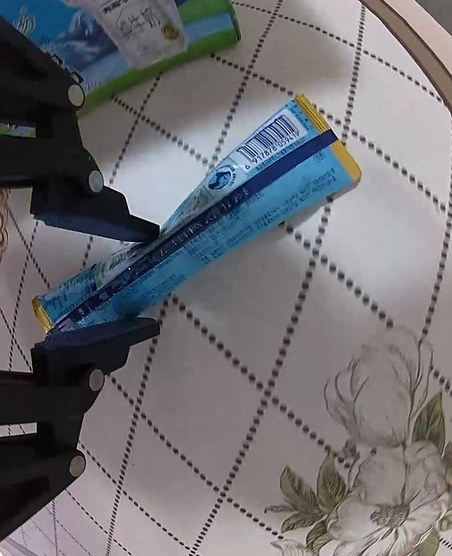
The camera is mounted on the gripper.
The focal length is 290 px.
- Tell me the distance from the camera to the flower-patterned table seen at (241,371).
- approx. 0.107 metres
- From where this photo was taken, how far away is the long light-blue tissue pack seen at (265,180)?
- approx. 0.098 metres
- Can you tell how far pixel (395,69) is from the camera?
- approx. 0.094 metres
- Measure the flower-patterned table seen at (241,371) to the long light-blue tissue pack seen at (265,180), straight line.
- approx. 0.071 metres
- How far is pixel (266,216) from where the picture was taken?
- approx. 0.102 metres
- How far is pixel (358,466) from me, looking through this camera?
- approx. 0.091 metres
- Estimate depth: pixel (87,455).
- approx. 0.127 metres
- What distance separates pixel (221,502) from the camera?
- approx. 0.105 metres
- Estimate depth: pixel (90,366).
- approx. 0.076 metres
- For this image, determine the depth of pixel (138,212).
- approx. 0.124 metres
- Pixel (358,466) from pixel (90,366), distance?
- approx. 0.107 metres
